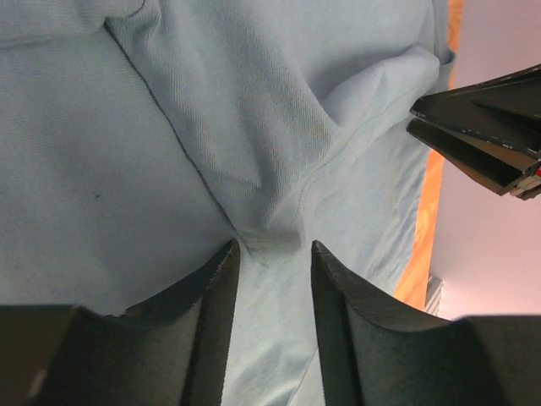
Input: Q: distance between the spot at (144, 126) and the spot at (521, 295) (cm)?
Output: 52.0 centimeters.
Input: Give the depth of the spot at (527, 232) relative to the camera. (Unit: cm)
Output: 38.9 centimeters.
Input: Identify the one closer to the camera: the spot at (458, 129) or the spot at (144, 126).
Output: The spot at (144, 126).
Input: Which would the camera see as farther away: the spot at (343, 171) or the spot at (200, 300)?
Output: The spot at (343, 171).
Input: What's the distance from my viewpoint to the spot at (521, 295) (cm)?
Output: 43.7 centimeters.
Input: Depth to the spot at (479, 81), please. (Unit: cm)
Output: 34.8 centimeters.
